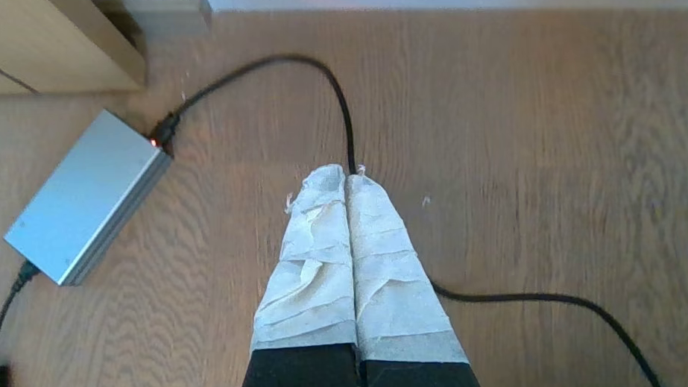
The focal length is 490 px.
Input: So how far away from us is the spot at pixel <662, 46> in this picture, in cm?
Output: ~70.5 cm
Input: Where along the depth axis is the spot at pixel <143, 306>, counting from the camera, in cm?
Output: ~63.3 cm
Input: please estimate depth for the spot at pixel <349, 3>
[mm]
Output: ~698 mm
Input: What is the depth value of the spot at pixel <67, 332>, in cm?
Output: ~62.6 cm
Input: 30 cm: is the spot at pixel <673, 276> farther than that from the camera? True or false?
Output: True
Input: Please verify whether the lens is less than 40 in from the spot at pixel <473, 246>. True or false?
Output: True
